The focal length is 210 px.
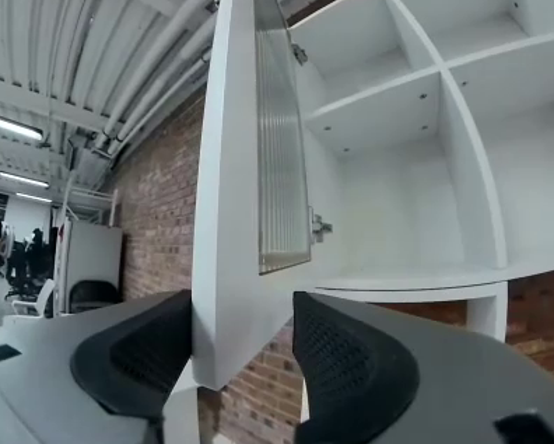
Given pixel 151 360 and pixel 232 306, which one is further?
pixel 232 306

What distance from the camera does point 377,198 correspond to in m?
0.509

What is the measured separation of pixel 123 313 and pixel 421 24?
0.793 meters

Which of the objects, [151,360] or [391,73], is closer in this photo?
[151,360]

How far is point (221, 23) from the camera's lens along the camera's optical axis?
0.331 feet

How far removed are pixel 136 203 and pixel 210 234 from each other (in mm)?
2107

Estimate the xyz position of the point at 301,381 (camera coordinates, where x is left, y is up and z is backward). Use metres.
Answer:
(-0.095, -0.552, -0.666)

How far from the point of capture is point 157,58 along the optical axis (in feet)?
3.214

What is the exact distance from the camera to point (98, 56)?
3.697 ft

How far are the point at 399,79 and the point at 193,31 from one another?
1.439m

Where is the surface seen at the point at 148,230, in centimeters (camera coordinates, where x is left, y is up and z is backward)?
(98.6, -9.1, -147.5)

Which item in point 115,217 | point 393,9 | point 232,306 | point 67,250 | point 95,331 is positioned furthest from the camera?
point 115,217

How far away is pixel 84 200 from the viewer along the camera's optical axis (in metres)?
2.063

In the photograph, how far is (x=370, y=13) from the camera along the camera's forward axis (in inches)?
14.70

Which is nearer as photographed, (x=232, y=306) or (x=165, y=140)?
(x=232, y=306)

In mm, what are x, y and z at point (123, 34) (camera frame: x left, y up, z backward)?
(1197, 1460, -1004)

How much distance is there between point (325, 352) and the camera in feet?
0.256

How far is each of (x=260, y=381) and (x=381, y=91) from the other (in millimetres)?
986

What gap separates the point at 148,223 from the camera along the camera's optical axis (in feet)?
4.902

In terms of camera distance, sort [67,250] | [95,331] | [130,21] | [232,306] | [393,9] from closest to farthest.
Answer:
1. [95,331]
2. [232,306]
3. [393,9]
4. [130,21]
5. [67,250]

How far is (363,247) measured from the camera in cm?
51.8

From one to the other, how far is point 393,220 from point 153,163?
1856mm

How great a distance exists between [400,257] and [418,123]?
0.298m
